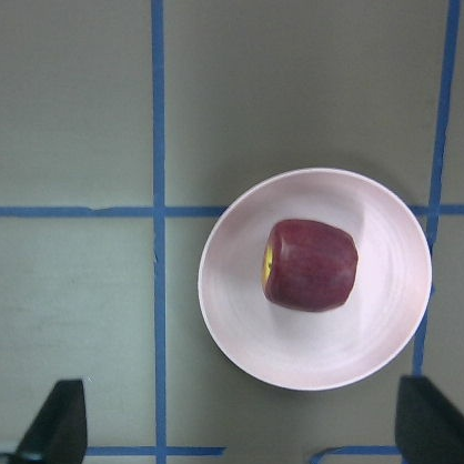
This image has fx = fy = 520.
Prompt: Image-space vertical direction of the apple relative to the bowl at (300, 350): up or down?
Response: up

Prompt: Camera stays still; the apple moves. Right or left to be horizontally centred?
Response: left

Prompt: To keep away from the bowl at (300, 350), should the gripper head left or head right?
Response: left

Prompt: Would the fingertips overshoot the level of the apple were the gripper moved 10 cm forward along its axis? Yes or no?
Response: no

